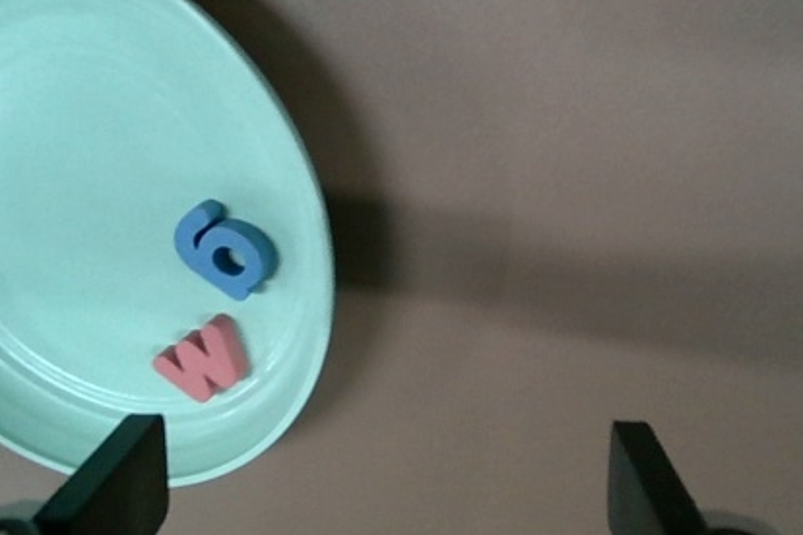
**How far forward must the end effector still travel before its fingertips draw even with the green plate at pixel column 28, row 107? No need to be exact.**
4 inches

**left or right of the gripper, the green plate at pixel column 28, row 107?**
Left

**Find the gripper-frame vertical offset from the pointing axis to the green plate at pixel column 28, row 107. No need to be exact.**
3 inches up

